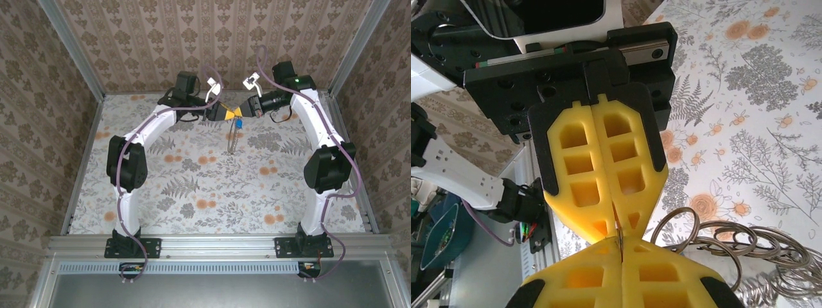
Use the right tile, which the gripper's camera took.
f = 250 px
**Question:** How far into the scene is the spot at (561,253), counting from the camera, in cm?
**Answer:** That's 52.8 centimetres.

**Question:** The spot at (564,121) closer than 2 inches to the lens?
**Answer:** No.

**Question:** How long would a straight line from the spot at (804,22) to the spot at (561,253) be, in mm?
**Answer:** Around 592 millimetres, point to point.

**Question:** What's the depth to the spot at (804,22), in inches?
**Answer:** Around 14.7 inches.

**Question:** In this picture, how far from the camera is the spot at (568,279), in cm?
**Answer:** Roughly 6.9 centimetres.

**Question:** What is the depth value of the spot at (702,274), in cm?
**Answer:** The camera is 6.4 centimetres from the spot at (702,274).

